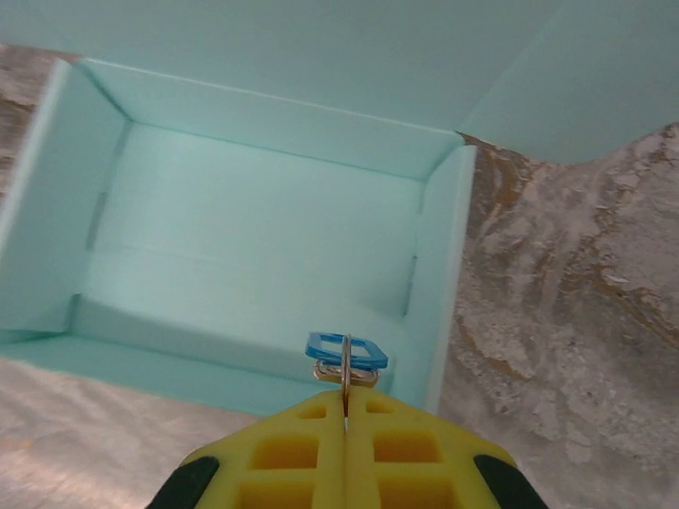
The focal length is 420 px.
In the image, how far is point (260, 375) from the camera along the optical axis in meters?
0.17

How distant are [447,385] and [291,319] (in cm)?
7.2

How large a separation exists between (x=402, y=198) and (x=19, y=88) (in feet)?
0.61

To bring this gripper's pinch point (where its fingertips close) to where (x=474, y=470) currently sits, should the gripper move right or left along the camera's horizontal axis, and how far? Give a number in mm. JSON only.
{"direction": "right", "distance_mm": 18}

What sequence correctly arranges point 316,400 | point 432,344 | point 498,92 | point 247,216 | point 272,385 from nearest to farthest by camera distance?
point 316,400
point 498,92
point 432,344
point 272,385
point 247,216

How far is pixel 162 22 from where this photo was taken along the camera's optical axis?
121mm

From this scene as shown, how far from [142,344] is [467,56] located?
0.16 m

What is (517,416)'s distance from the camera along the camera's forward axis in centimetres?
17.5

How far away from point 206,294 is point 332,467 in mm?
129

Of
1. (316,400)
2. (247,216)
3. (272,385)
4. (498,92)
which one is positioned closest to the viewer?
(316,400)

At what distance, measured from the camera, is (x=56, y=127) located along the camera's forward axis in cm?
14.9

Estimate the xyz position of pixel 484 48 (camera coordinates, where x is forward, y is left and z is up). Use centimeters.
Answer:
(10.2, -3.5, 5.1)

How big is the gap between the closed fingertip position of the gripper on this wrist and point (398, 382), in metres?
0.08

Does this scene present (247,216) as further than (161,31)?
Yes

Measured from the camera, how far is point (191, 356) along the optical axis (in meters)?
0.17

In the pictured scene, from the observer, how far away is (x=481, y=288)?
185 mm

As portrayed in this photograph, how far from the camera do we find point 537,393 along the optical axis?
6.98 inches

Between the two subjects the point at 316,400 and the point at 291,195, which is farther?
the point at 291,195

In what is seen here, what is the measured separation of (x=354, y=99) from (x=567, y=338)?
13.8cm

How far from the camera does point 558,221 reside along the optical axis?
7.60 inches

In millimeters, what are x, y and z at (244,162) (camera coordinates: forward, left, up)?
(188, 44, 42)

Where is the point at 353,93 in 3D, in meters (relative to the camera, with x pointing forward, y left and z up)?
(0.138, -0.004, 0.054)

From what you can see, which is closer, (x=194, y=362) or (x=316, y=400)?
(x=316, y=400)

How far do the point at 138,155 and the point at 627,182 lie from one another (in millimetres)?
231

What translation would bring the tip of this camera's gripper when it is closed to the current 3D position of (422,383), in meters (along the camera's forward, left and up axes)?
(0.047, -0.027, -0.008)

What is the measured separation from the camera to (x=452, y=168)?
0.16m

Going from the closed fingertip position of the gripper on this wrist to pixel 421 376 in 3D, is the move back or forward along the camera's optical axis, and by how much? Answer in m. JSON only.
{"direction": "forward", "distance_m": 0.050}
